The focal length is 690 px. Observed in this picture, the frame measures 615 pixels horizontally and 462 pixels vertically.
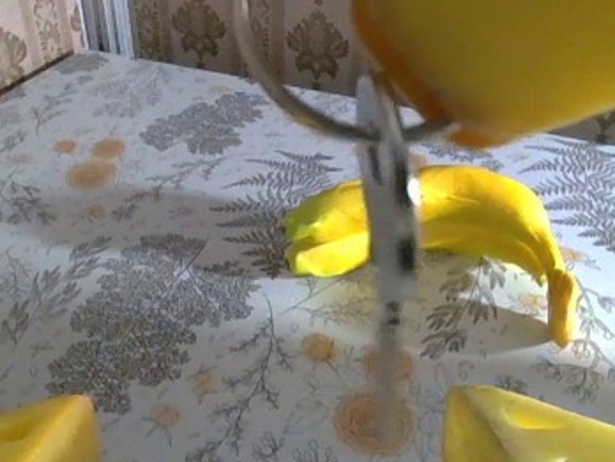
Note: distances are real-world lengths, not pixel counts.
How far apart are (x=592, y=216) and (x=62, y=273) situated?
370 mm

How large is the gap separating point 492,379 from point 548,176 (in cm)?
22.3

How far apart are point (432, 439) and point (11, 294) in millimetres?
264

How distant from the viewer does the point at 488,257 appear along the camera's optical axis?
465 mm

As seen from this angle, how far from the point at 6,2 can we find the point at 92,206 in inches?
11.27

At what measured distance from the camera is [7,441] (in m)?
0.08

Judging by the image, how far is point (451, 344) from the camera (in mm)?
403

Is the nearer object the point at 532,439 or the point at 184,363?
the point at 532,439

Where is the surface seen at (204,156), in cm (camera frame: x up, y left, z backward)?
(6.2, 8.6, -56.2)

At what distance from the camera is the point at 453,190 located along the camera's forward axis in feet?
1.39

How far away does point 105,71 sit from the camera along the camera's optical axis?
695mm

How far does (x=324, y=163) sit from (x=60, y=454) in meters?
0.49

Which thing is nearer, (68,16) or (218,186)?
(218,186)

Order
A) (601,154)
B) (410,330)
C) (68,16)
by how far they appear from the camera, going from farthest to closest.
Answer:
1. (68,16)
2. (601,154)
3. (410,330)

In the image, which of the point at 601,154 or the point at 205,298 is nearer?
the point at 205,298

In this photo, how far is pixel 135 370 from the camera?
0.38 m

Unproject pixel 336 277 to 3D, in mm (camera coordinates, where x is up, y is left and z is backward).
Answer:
(-29, -18, -447)

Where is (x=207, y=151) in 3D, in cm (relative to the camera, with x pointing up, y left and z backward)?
(6.7, 8.4, -57.0)

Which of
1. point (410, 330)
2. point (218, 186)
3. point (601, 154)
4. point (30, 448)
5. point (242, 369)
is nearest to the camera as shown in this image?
point (30, 448)

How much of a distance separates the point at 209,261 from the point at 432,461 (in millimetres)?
191

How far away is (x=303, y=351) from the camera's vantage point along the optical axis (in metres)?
0.40

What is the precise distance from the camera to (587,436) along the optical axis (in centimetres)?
7.9

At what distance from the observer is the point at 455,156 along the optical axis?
56.7cm
